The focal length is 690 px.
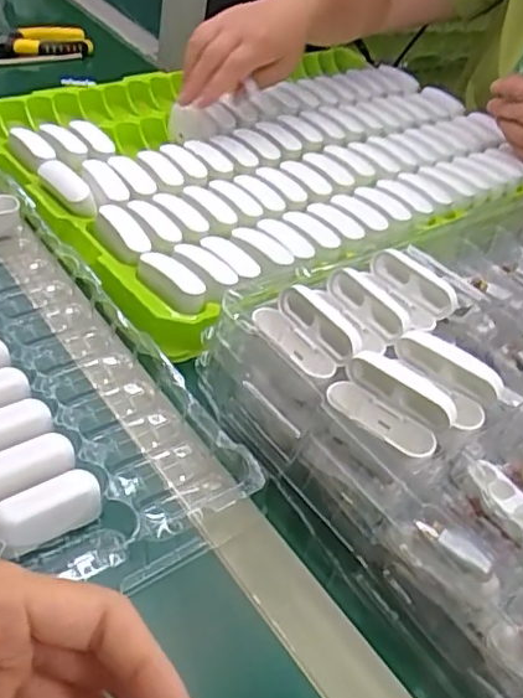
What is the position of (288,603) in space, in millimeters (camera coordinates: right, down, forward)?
(14, 140, 378)

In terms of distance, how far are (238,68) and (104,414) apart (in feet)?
1.270

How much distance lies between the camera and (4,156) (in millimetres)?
630

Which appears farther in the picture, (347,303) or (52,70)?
(52,70)

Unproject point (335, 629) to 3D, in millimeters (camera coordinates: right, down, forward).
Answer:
(39, 150, 370)

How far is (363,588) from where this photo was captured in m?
0.397

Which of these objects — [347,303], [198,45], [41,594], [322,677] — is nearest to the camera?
[41,594]

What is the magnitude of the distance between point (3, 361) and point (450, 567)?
0.293 m

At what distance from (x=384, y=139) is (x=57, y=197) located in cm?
36.9

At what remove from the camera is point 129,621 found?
0.203 metres

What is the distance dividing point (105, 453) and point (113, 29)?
0.820 metres

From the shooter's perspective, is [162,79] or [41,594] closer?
[41,594]

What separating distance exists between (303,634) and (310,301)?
0.189 meters

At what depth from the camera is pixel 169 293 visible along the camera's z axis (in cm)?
52.7

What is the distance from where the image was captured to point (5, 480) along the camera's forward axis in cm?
36.9

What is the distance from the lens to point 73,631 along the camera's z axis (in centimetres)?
20.0

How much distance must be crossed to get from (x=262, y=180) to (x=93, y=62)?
0.388m

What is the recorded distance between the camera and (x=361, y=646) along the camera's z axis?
0.364m

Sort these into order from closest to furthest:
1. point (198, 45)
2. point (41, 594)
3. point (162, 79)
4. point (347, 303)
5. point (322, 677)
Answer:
point (41, 594) < point (322, 677) < point (347, 303) < point (198, 45) < point (162, 79)

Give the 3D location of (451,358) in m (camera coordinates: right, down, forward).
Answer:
(0.108, 0.006, 0.405)

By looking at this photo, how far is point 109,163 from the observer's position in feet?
2.061

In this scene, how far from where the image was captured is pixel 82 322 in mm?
506

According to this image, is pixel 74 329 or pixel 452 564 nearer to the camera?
pixel 452 564
